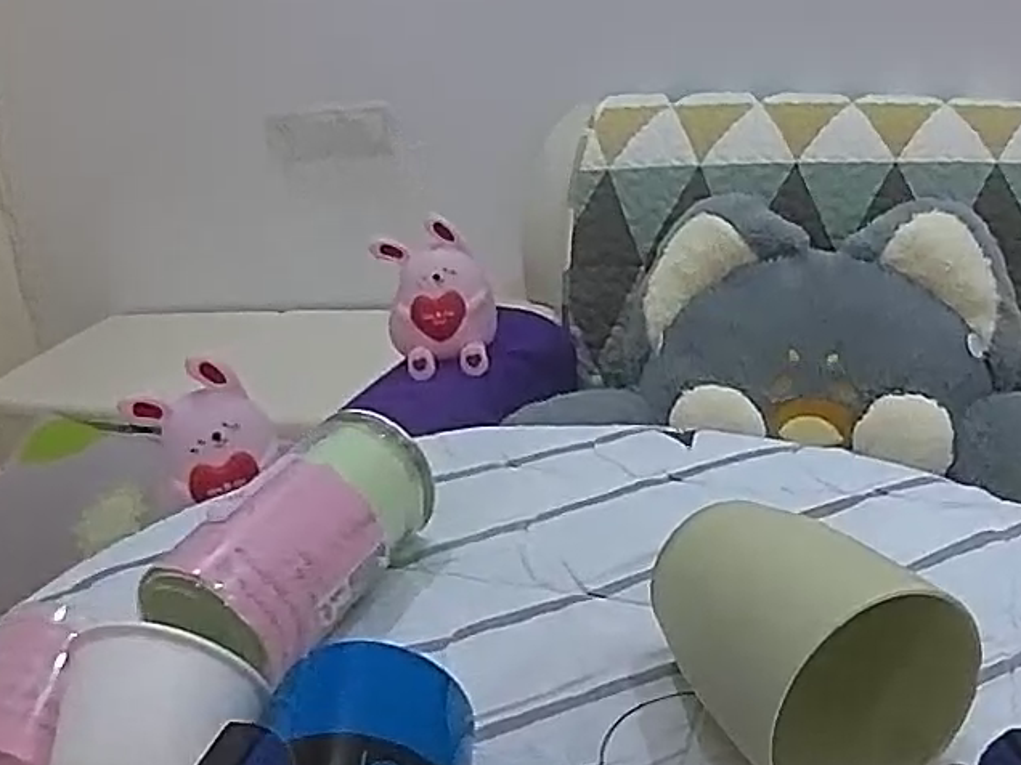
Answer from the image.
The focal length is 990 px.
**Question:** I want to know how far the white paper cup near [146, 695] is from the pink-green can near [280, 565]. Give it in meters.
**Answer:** About 0.101 m

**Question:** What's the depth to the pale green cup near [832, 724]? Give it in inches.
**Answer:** About 12.5 in

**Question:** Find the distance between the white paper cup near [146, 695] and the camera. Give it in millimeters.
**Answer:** About 266 mm

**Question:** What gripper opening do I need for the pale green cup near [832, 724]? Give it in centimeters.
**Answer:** About 7.2 cm

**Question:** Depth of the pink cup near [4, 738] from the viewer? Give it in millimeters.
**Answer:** About 279 mm

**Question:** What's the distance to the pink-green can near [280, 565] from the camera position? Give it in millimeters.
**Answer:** About 361 mm

